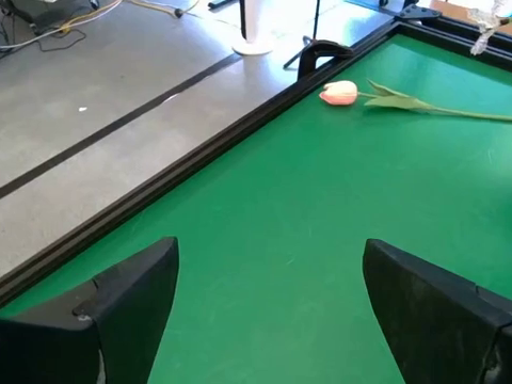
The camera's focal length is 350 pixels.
(1) Is the pink tulip near [339, 94] less than 9 inches from the gripper's fingertips?
Solution: no
